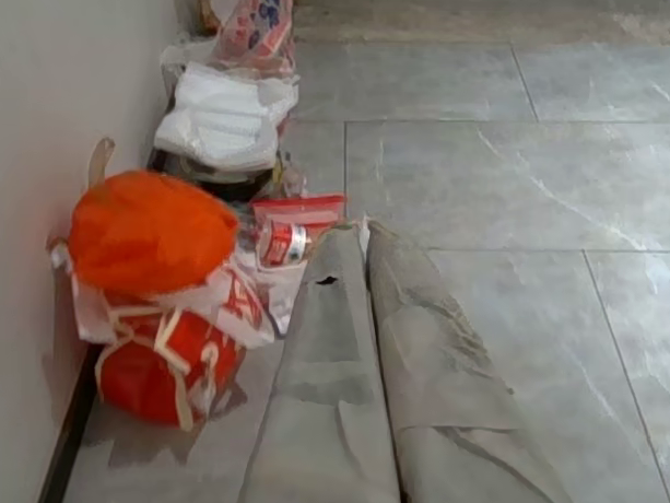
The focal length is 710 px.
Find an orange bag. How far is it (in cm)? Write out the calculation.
Position in the image: (151, 237)
Edges: (72, 219), (229, 253)
Size in pixels = √((229 - 72)² + (253 - 219)²) = 161 px
Physical size ≈ 19.0 cm
Depth = focal length · physical size / size in pixels = 710 · 19.0 / 161 = 83.8 cm
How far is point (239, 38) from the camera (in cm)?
149.1
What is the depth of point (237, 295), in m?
0.907
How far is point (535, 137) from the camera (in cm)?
144.9
